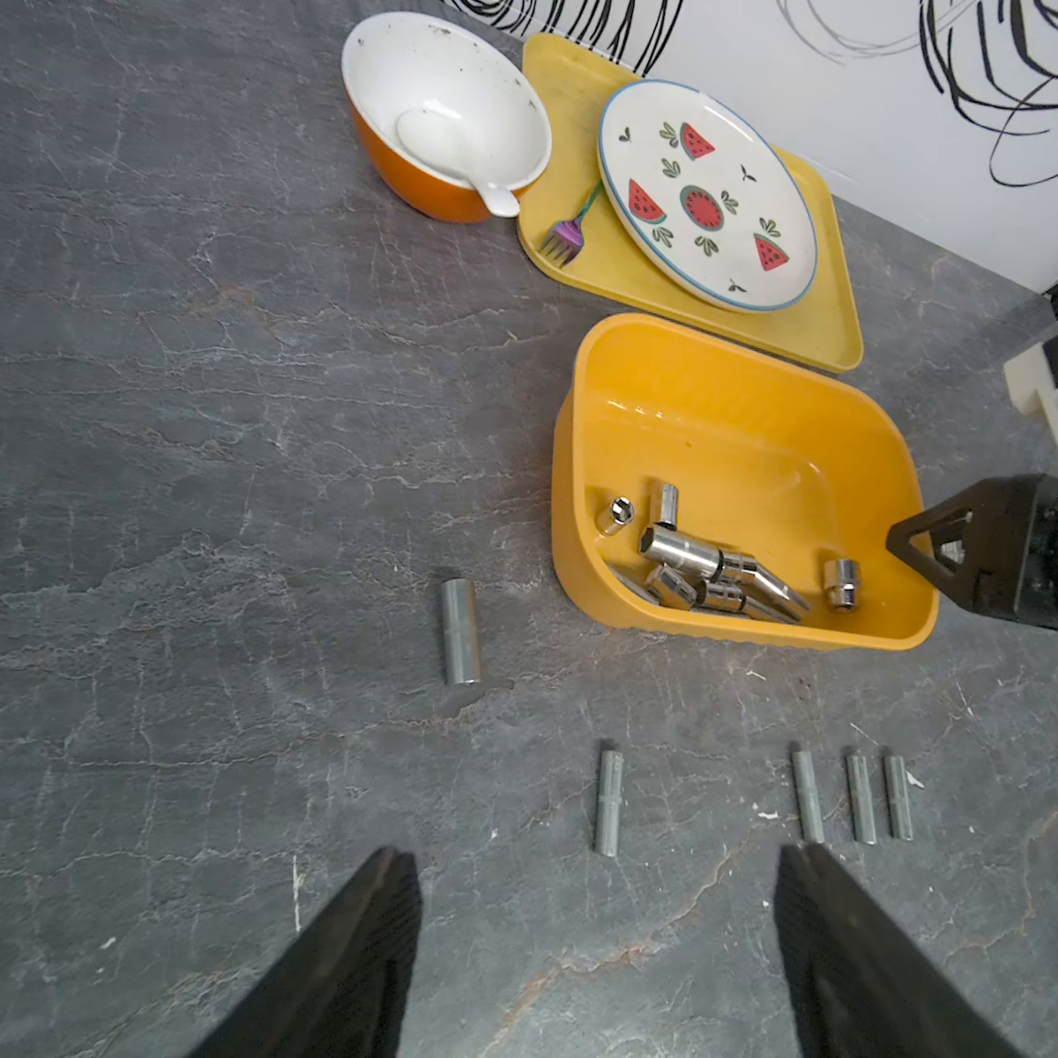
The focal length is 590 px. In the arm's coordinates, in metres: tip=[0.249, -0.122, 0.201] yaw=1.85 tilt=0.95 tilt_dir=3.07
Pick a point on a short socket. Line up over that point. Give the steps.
Short socket: at (615, 516)
Going straight down, the gripper lands at: (400, 826)
Offset right in the picture ≈ 0.098 m
Offset up in the picture ≈ 0.150 m
Picture right, in the arm's axes = (cos(yaw), sin(yaw)) = (cos(1.85), sin(1.85)) = (-0.276, 0.961)
Picture up, in the arm's axes = (-sin(yaw), cos(yaw)) = (-0.961, -0.276)
Move = offset right * picture right + offset up * picture up = 0.098 * (-0.276, 0.961) + 0.150 * (-0.961, -0.276) = (-0.171, 0.053) m
New position = tip + move = (0.249, -0.122) + (-0.171, 0.053) = (0.078, -0.069) m
Length of the move = sqrt((-0.171)^2 + 0.053^2) = 0.179 m
Lined up already (within 0.02 m)? 0.179 >= 0.02, so no
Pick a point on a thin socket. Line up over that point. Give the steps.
Thin socket: at (463, 655)
Going straight down, the gripper lands at: (400, 826)
Offset right in the picture ≈ 0.019 m
Offset up in the picture ≈ 0.069 m
Picture right, in the arm's axes = (cos(yaw), sin(yaw)) = (cos(1.85), sin(1.85)) = (-0.276, 0.961)
Picture up, in the arm's axes = (-sin(yaw), cos(yaw)) = (-0.961, -0.276)
Move = offset right * picture right + offset up * picture up = 0.019 * (-0.276, 0.961) + 0.069 * (-0.961, -0.276) = (-0.072, -0.001) m
New position = tip + move = (0.249, -0.122) + (-0.072, -0.001) = (0.177, -0.123) m
Length of the move = sqrt((-0.072)^2 + (-0.001)^2) = 0.072 m
Lined up already (within 0.02 m)? 0.072 >= 0.02, so no
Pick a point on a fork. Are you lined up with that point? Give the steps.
Fork: at (562, 244)
Going straight down, the gripper lands at: (400, 826)
Offset right in the picture ≈ 0.064 m
Offset up in the picture ≈ 0.336 m
Picture right, in the arm's axes = (cos(yaw), sin(yaw)) = (cos(1.85), sin(1.85)) = (-0.276, 0.961)
Picture up, in the arm's axes = (-sin(yaw), cos(yaw)) = (-0.961, -0.276)
Move = offset right * picture right + offset up * picture up = 0.064 * (-0.276, 0.961) + 0.336 * (-0.961, -0.276) = (-0.341, -0.031) m
New position = tip + move = (0.249, -0.122) + (-0.341, -0.031) = (-0.092, -0.153) m
Length of the move = sqrt((-0.341)^2 + (-0.031)^2) = 0.342 m
Lined up (within 0.02 m)? 0.342 >= 0.02, so no
